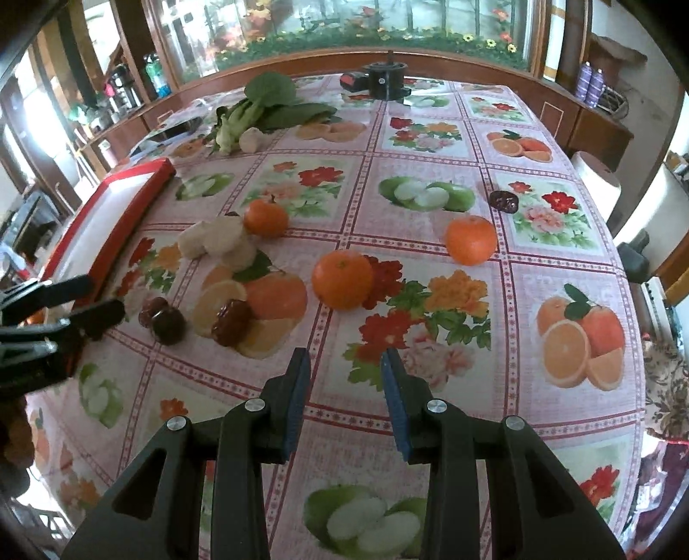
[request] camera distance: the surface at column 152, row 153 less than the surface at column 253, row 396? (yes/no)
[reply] no
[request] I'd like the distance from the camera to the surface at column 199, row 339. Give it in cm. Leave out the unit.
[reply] 16.4
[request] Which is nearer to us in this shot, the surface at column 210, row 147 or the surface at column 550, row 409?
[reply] surface at column 550, row 409
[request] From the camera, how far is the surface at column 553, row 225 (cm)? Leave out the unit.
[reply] 17.2
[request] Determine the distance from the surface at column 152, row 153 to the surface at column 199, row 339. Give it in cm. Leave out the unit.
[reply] 44.4
